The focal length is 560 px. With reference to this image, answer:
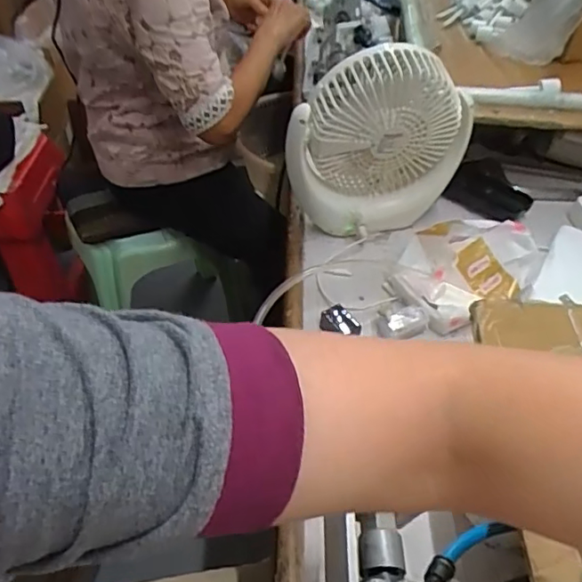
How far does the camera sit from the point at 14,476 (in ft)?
0.500

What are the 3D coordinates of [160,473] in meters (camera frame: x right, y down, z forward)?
(-0.038, 0.054, 0.165)

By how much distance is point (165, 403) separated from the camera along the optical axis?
0.169 metres

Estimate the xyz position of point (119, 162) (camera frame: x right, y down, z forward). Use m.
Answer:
(-0.300, -0.225, 0.985)

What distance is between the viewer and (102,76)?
890mm

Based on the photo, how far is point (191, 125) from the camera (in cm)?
83.5

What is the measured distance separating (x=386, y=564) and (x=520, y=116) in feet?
1.766

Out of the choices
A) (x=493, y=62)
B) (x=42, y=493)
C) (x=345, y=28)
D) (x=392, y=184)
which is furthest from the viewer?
(x=345, y=28)

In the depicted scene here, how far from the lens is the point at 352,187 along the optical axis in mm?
669

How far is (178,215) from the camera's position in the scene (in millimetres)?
1119

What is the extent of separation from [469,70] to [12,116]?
1.048m

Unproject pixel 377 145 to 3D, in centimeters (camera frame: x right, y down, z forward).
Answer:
(9.2, -15.5, 59.9)

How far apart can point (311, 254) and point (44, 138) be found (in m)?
0.886

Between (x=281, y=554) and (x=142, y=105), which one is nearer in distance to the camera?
(x=281, y=554)

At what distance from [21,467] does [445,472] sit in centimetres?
13.3

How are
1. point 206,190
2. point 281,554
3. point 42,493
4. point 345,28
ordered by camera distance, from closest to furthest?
point 42,493, point 281,554, point 345,28, point 206,190

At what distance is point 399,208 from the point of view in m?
0.688

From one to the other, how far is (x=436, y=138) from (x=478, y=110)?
0.083 metres

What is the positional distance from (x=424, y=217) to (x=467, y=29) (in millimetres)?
322

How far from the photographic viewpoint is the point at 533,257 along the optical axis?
0.596 metres

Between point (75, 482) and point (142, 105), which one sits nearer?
point (75, 482)

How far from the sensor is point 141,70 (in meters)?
0.851
